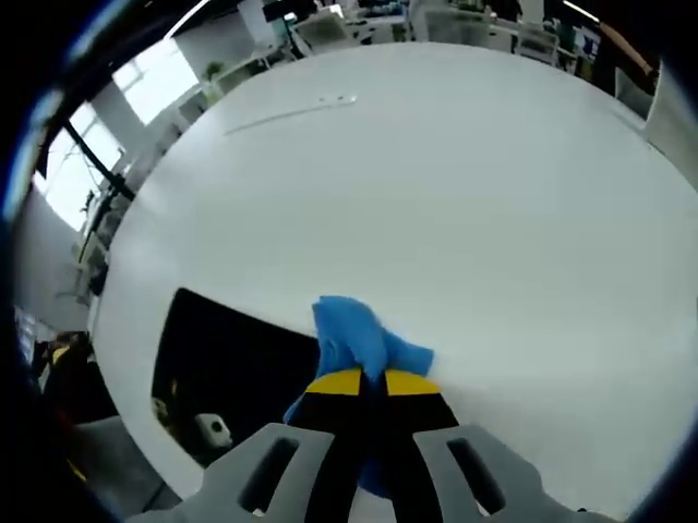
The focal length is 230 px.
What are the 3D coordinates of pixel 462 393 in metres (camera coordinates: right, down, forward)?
(0.060, 0.076, 0.112)

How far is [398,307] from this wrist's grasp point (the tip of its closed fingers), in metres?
0.036

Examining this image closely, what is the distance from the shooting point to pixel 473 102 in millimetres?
239

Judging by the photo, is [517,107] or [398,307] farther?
[517,107]

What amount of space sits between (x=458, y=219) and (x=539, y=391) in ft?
0.457

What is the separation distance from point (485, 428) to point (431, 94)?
39.8 centimetres

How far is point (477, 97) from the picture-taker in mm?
246

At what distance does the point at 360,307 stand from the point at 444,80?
0.419m

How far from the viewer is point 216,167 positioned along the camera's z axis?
296 millimetres

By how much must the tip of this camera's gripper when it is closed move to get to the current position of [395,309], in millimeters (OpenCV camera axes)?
(10, -28, 17)

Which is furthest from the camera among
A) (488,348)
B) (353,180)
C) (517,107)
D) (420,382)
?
(517,107)

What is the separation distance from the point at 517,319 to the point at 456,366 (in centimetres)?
5.2

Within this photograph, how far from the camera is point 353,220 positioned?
0.597 feet

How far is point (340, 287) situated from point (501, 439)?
0.153 meters

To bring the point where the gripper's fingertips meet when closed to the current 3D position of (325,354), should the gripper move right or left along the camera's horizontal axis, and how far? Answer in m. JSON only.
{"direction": "left", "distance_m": 0.032}

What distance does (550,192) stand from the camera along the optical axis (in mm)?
156

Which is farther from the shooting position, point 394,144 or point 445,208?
point 394,144

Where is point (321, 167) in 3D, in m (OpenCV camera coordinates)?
(-0.043, -0.105, 0.223)

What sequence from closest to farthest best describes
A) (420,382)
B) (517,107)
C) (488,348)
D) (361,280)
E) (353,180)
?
(420,382) < (488,348) < (361,280) < (353,180) < (517,107)

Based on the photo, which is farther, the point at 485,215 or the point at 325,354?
the point at 485,215

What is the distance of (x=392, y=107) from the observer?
0.258 meters

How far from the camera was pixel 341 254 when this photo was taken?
0.558 ft

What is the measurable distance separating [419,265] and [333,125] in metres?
0.228

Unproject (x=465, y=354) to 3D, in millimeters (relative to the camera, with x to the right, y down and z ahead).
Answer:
(63, 53, 123)

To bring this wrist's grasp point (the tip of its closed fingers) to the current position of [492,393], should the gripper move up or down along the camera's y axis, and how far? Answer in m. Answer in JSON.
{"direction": "down", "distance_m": 0.022}

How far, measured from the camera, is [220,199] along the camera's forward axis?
24.5cm

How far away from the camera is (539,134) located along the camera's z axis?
0.192 metres
